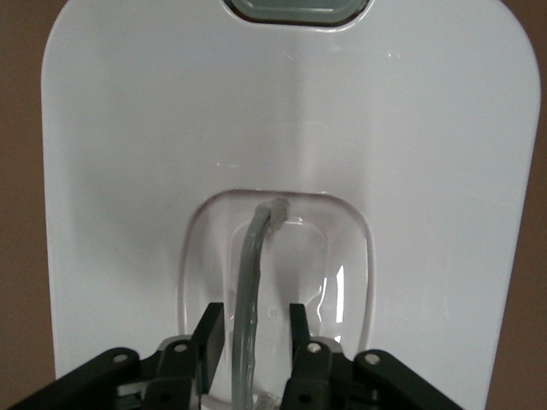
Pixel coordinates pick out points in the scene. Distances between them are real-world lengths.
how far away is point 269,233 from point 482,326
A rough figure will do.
127 mm.

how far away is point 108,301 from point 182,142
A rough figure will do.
104 mm.

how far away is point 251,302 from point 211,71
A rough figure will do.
121 mm.

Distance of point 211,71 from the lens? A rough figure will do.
166 mm.

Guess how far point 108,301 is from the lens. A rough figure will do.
195 mm.

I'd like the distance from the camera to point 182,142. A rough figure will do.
177 mm.

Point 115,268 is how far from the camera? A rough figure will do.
191 mm.

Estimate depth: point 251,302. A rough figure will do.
175 mm.

